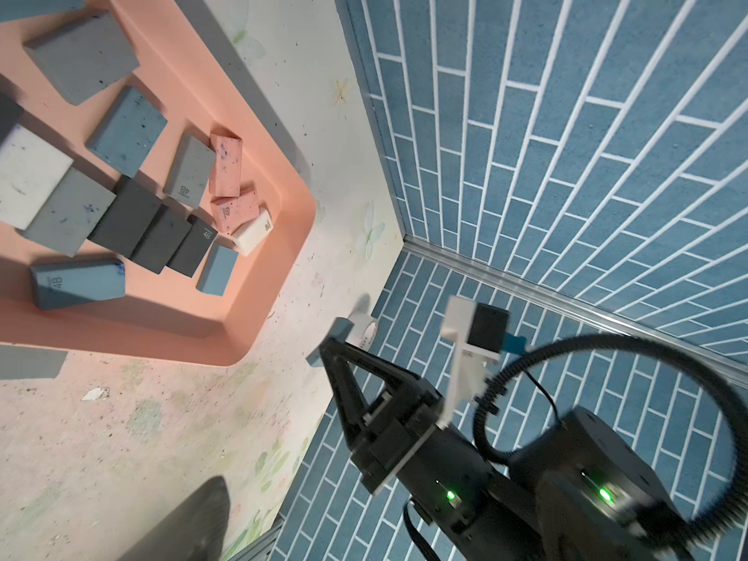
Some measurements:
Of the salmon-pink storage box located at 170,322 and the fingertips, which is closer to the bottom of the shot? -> The fingertips
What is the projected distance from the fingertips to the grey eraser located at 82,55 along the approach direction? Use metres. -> 0.139m
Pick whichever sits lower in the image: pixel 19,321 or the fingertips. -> The fingertips
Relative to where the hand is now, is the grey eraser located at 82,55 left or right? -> Left
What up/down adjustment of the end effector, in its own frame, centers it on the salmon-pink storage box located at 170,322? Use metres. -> 0.055m down
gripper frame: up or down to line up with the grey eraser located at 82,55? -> Up
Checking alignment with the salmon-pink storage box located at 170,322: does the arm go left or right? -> Left
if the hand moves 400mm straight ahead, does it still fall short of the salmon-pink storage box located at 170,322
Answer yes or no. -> No
